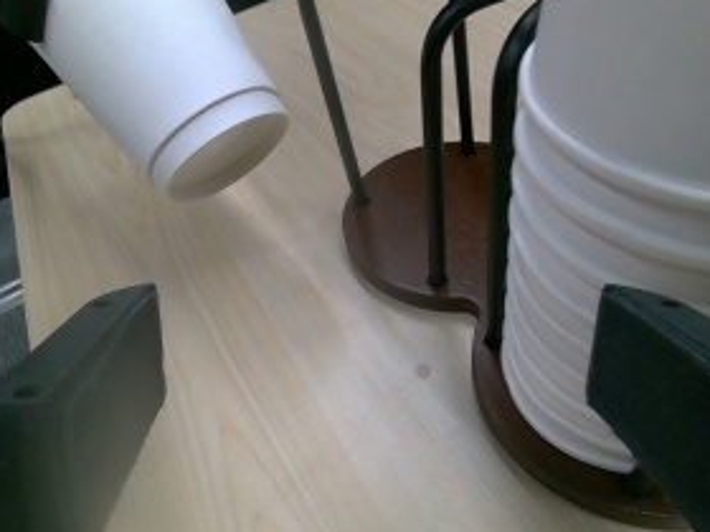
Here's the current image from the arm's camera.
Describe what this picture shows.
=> A tilted white cup hangs above a light wooden table beside a dark rack holding a stack of white cups, with dark gripper fingers at the edges.
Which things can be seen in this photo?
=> White cups, a rack, a table, gripper fingers
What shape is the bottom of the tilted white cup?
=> Round
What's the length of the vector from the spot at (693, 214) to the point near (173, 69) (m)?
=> ~0.170 metres
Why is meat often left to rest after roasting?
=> Resting lets the juices settle back through the meat, so less runs out when it is cut.
